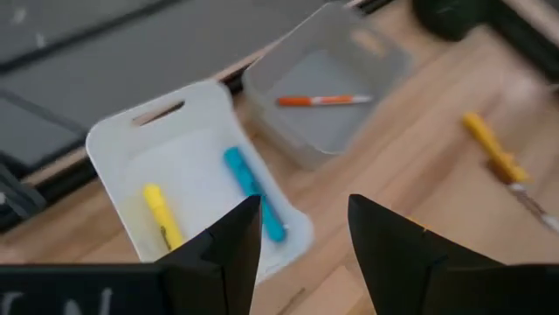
Input: How far do the fingertips need to slide left or right to match up with the yellow marker at column 503, row 158? Use millimetres.
Output: Something like 318 millimeters right.
Input: What's the approach-axis offset to the yellow marker at column 503, row 158 from the fingertips? Use millimetres.
Output: Roughly 296 millimeters ahead of the tips.
